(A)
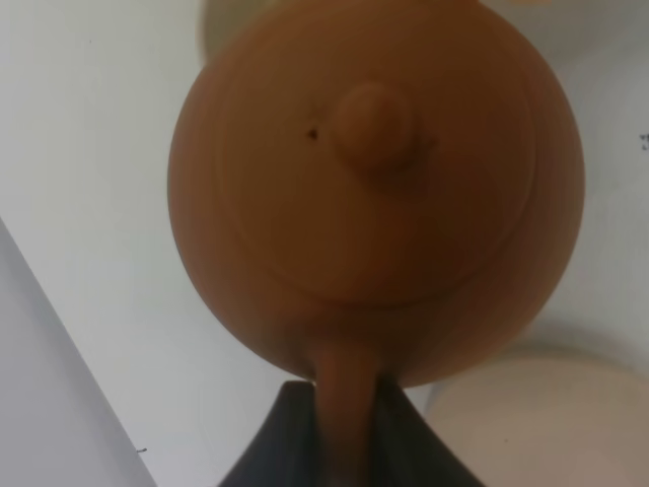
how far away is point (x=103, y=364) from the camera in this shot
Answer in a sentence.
Point (x=103, y=364) lies at roughly 11.6 inches from the camera.

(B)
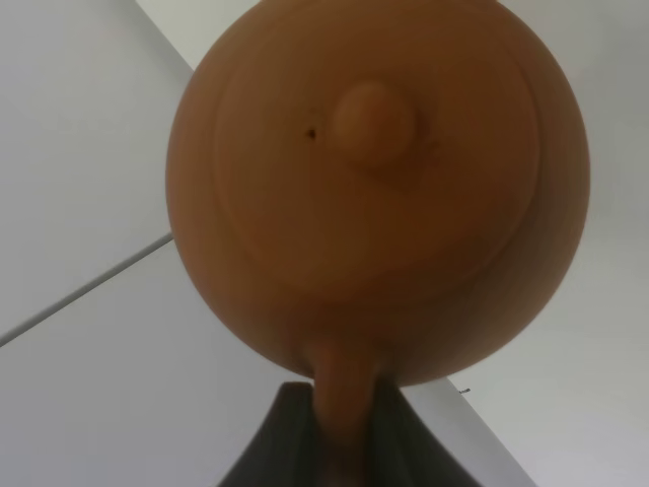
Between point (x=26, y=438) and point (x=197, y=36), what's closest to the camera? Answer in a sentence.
Of point (x=26, y=438) and point (x=197, y=36), nearest the camera position is point (x=197, y=36).

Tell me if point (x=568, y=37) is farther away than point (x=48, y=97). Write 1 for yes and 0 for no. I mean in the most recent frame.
0

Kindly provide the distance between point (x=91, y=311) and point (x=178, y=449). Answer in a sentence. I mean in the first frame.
Point (x=178, y=449) lies at a distance from point (x=91, y=311) of about 3.0 inches.

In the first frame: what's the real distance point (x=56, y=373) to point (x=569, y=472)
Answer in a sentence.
The distance separating point (x=56, y=373) and point (x=569, y=472) is roughly 9.6 inches.

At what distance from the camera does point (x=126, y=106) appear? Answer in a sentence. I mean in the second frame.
The distance from the camera to point (x=126, y=106) is 14.1 inches.

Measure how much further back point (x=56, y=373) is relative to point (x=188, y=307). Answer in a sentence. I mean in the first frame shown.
Seen from the camera, point (x=56, y=373) lies further off than point (x=188, y=307) by about 2.2 inches.

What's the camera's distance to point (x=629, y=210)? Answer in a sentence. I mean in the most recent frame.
The estimated depth of point (x=629, y=210) from the camera is 7.2 inches.

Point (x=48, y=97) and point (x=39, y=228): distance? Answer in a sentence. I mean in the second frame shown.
distance from point (x=48, y=97) to point (x=39, y=228) is roughly 3.1 inches

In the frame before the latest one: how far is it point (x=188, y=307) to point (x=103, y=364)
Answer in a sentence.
The estimated distance from point (x=103, y=364) to point (x=188, y=307) is 2.6 inches.

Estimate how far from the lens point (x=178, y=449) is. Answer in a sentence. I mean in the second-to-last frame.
In camera coordinates, point (x=178, y=449) has a depth of 11.4 inches.

